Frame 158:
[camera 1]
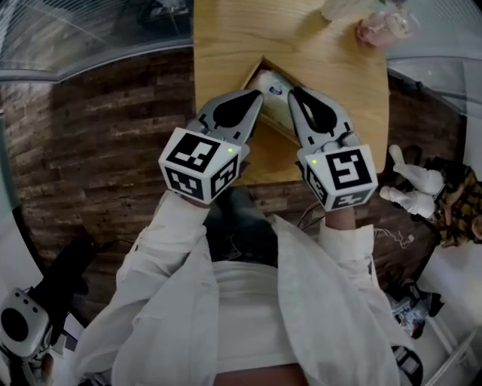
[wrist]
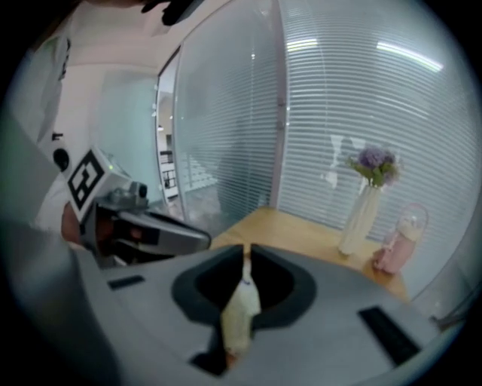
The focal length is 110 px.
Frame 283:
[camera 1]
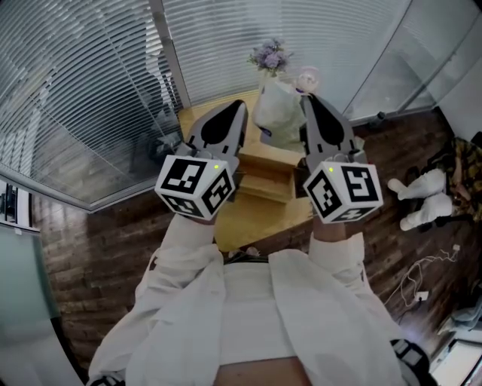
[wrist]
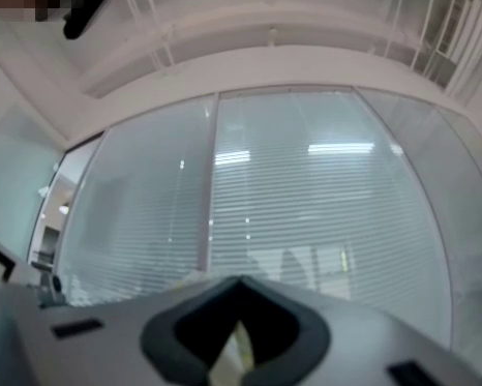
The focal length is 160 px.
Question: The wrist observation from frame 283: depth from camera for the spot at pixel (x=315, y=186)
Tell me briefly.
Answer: Somewhere near 61.2 centimeters.

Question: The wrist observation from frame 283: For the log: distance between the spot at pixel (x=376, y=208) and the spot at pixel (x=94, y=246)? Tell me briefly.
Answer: Roughly 135.5 centimeters.

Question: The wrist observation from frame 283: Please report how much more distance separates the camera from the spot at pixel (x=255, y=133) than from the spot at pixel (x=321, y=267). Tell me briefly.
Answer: Looks like 34.5 centimeters.

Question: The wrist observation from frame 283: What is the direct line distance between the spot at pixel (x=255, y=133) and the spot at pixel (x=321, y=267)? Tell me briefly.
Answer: Around 69.5 centimeters, point to point.

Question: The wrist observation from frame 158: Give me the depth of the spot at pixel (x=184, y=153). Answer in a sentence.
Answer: It's about 93.6 centimeters away.

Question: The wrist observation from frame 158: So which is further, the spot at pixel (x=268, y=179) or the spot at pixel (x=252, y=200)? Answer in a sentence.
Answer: The spot at pixel (x=252, y=200) is further.

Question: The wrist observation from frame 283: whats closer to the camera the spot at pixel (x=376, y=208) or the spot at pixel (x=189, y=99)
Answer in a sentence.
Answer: The spot at pixel (x=376, y=208) is in front.

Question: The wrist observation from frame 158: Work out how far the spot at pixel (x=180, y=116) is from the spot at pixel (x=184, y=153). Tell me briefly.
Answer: Approximately 35.2 centimeters.

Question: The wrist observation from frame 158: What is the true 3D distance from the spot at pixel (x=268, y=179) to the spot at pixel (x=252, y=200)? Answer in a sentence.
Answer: My estimate is 15.6 centimeters.

